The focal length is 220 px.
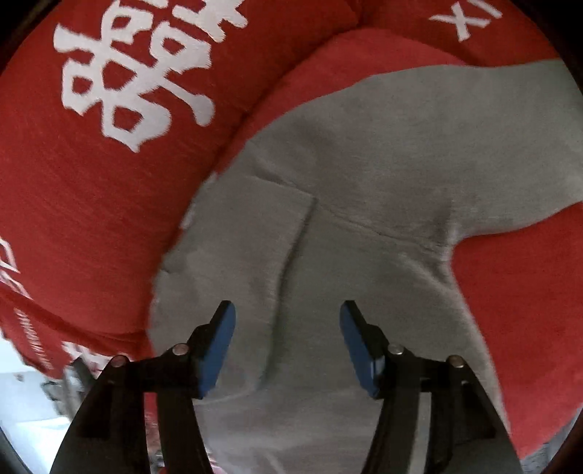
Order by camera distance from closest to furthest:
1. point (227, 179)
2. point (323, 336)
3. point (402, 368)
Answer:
1. point (402, 368)
2. point (323, 336)
3. point (227, 179)

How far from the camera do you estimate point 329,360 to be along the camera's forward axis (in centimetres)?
13.7

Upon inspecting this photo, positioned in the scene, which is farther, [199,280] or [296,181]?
[199,280]

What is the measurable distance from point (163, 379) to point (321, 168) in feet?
0.488

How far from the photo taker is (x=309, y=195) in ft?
0.501

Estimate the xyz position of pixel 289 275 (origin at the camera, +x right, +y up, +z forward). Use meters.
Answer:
(0.002, -0.019, 0.162)

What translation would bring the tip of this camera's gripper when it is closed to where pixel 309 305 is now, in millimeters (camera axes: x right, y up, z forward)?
(15, -2, 21)

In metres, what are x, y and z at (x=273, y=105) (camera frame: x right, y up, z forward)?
(-0.012, 0.138, 0.187)

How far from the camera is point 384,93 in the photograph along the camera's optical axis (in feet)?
0.384

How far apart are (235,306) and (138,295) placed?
297mm

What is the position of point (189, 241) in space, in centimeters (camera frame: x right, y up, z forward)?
(-12.1, 0.9, 26.5)

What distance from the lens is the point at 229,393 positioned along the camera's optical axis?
0.685 feet

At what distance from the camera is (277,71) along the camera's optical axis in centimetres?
19.6

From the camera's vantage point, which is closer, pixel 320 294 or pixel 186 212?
pixel 320 294

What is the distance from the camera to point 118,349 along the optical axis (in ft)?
1.632

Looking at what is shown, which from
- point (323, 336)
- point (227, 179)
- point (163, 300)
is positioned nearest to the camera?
point (323, 336)

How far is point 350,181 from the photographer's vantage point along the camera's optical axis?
133 mm

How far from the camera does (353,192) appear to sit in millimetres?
131

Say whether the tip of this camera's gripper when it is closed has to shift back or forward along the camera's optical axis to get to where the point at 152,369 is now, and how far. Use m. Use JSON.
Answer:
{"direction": "back", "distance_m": 0.062}

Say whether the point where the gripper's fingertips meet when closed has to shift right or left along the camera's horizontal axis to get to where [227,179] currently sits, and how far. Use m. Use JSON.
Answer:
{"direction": "left", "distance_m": 0.061}

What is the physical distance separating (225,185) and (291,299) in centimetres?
13.3

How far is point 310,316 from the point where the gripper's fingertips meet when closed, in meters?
0.027

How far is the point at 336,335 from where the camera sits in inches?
5.34

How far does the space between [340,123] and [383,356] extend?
0.142 m

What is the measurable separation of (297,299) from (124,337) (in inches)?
23.19

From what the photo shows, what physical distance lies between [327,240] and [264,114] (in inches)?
5.77

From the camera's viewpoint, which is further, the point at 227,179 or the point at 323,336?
the point at 227,179
